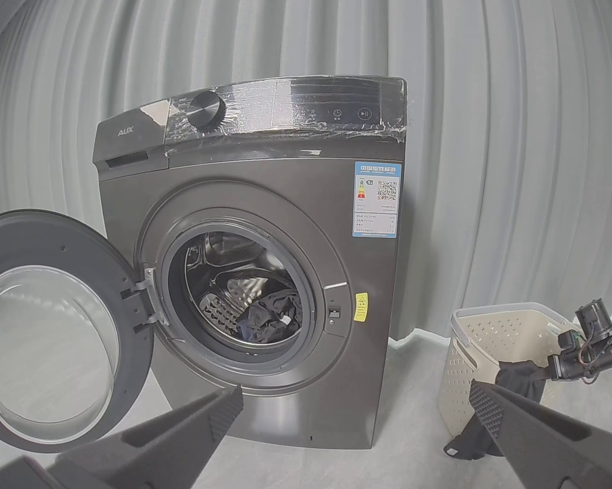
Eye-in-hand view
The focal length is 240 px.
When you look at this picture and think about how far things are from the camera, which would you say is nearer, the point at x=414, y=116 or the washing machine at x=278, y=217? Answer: the washing machine at x=278, y=217
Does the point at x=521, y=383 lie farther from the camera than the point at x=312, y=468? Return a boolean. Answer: false
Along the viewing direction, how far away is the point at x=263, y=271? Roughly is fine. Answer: about 75 centimetres
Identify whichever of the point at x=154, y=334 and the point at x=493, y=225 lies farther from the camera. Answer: the point at x=493, y=225
